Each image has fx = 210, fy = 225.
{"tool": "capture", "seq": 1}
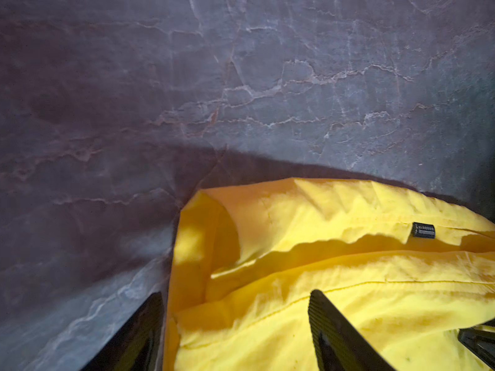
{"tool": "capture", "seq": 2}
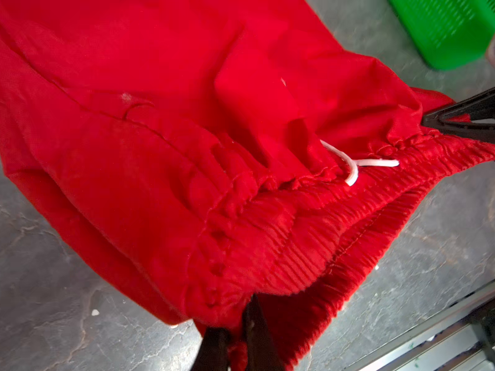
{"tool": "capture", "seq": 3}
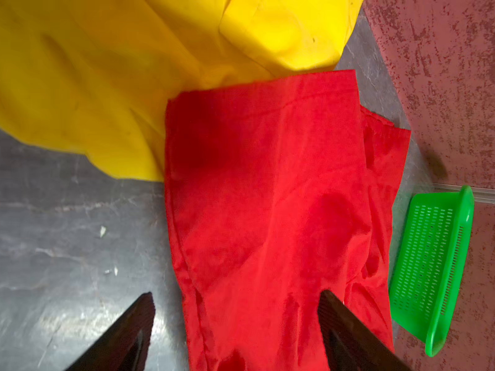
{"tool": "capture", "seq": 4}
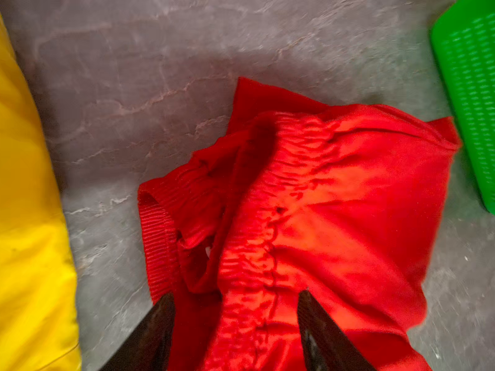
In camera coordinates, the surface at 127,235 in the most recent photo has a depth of 17.4 centimetres.
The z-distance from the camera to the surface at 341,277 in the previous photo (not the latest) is 27.4 centimetres.
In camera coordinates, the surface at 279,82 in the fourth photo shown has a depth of 23.6 centimetres.
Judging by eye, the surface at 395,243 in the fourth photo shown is 21.3 centimetres from the camera.
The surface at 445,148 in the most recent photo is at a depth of 21.6 centimetres.
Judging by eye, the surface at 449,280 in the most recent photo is 32.1 centimetres from the camera.
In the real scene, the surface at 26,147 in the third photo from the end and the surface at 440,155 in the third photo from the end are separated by 34.6 centimetres, point to point.
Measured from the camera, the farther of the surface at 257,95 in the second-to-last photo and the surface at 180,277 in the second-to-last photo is the surface at 257,95 in the second-to-last photo.
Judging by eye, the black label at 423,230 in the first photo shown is 22.2 centimetres from the camera.
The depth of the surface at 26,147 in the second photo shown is 16.3 centimetres.
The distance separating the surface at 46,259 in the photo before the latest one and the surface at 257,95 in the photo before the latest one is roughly 16.9 centimetres.
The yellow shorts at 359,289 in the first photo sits 17.0 centimetres from the camera.
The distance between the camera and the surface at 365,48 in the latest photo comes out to 28.7 centimetres.
